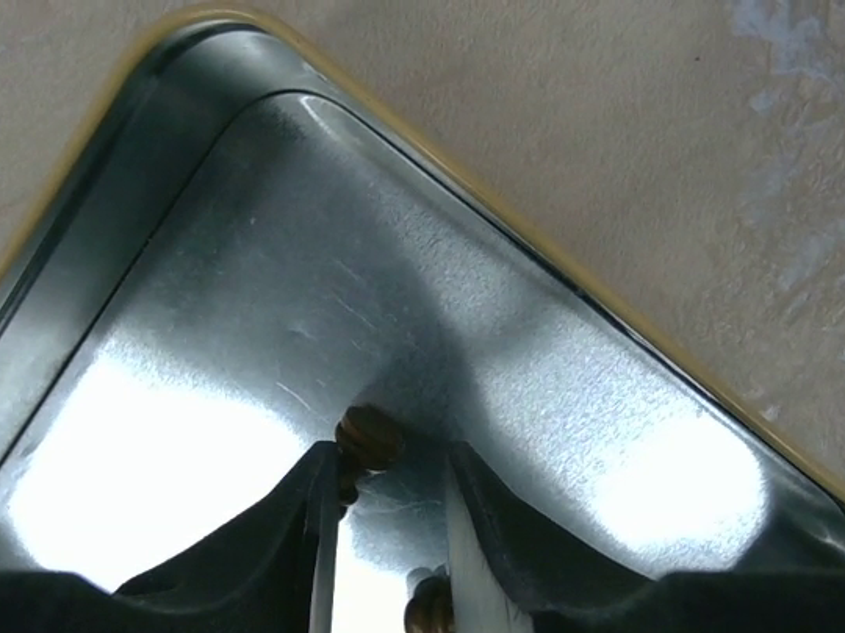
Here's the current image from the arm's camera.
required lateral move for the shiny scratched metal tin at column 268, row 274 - Left.
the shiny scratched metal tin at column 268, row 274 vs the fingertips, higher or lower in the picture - Higher.
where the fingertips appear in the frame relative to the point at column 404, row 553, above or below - Above.
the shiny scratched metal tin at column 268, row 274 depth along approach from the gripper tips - 3.8 cm.
